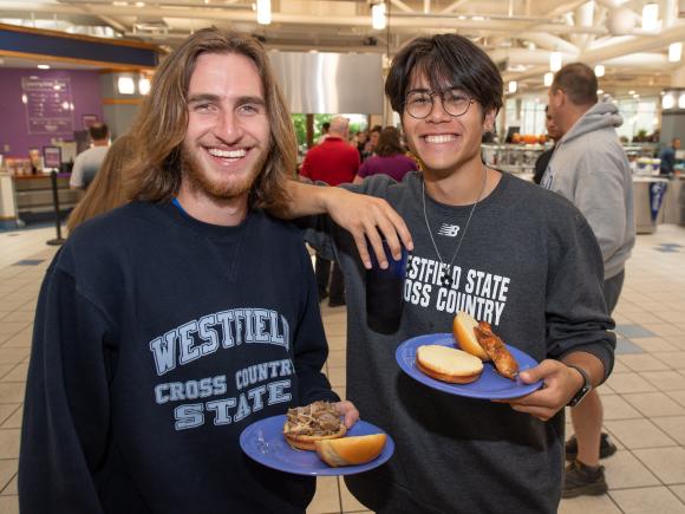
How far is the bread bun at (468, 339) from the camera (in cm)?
113.1
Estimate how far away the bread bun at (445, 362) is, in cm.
106.6
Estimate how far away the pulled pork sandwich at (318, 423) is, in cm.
110.4
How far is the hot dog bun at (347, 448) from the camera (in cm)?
100.0
